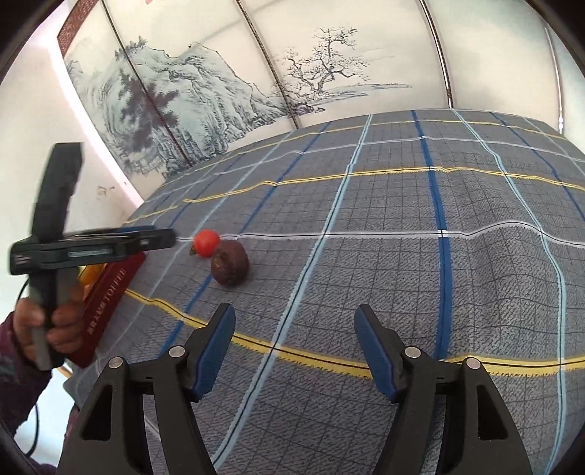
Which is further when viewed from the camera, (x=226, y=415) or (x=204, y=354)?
(x=226, y=415)

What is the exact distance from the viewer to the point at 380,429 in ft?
0.265

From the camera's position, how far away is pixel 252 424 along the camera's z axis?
10.5 cm

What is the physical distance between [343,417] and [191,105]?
918 millimetres

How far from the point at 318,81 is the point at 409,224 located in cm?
58.3

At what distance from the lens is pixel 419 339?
108 millimetres

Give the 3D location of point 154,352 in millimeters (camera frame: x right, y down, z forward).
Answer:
(-134, 101, 170)

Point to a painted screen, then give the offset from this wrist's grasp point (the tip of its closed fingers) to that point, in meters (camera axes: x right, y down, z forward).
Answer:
(219, 91), offset (-0.250, -0.565, 0.473)

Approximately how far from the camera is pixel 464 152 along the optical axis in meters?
0.217

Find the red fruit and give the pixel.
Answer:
(207, 242)

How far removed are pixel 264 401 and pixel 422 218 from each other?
7.36 inches

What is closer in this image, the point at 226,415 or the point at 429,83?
the point at 226,415

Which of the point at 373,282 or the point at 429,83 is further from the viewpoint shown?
the point at 429,83

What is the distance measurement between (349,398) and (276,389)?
45 mm

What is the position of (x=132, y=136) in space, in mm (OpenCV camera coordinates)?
(-755, -521, 763)

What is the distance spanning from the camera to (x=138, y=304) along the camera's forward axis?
0.780ft

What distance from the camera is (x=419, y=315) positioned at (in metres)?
0.119

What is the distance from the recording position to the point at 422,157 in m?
0.241

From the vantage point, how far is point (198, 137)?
74.9 centimetres
